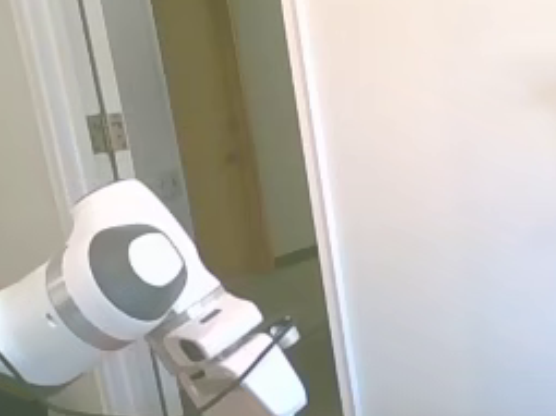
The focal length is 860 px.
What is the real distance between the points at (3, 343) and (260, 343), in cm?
21.0
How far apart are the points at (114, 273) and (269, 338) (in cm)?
14.7
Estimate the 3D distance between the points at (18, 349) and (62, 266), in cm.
8.0
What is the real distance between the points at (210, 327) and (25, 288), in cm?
15.4
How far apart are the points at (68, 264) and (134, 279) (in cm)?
5.4
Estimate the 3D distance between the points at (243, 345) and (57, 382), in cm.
15.9
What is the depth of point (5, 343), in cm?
70.2
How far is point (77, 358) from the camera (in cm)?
71.0
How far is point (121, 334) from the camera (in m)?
0.698
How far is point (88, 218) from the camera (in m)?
0.736
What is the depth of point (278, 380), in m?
0.745
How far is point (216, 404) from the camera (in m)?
0.851
